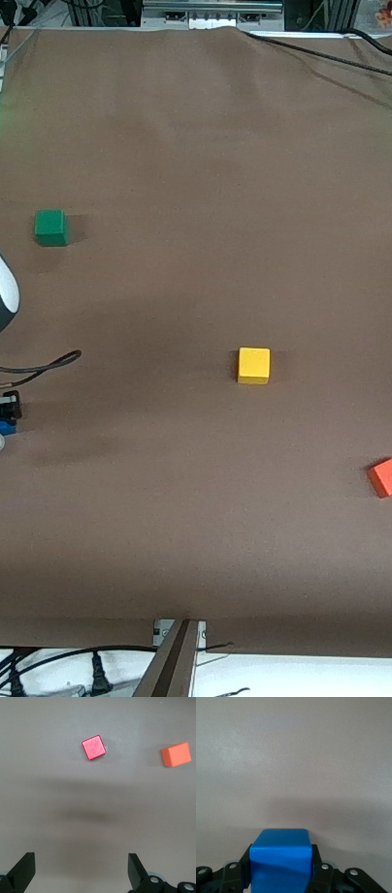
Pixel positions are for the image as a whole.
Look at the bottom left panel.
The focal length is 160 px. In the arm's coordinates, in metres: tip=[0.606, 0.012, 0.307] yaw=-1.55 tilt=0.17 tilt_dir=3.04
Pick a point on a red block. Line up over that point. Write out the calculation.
Red block: at (94, 747)
Going straight down, the gripper lands at: (90, 790)
Error right in the picture ≈ 0.012 m
Error up in the picture ≈ 0.120 m
Picture right, in the arm's axes = (cos(yaw), sin(yaw)) = (cos(-1.55), sin(-1.55)) = (0.021, -1.000)
Picture up, in the arm's axes = (-sin(yaw), cos(yaw)) = (1.000, 0.021)
Move = error right · picture right + error up · picture up = 0.012 · (0.021, -1.000) + 0.120 · (1.000, 0.021) = (0.120, -0.009) m
Target = tip + move = (0.606, 0.012) + (0.120, -0.009) = (0.726, 0.003) m
Length of the move = √(0.120² + (-0.009)²) = 0.120 m
Lined up before the move (within 0.02 m)? 0.120 ≥ 0.02, so no
